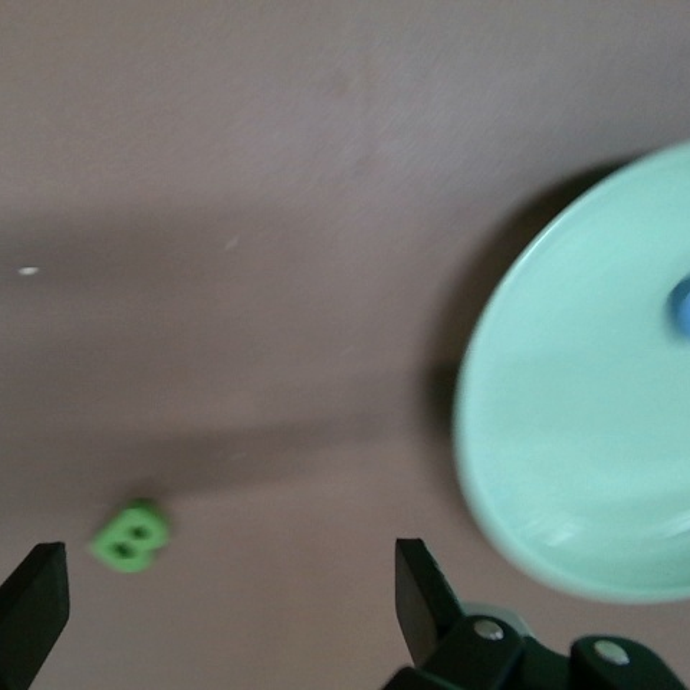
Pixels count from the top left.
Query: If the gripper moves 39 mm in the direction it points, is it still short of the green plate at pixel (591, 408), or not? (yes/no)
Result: Yes
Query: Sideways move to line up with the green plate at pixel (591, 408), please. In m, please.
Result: Right 0.156 m
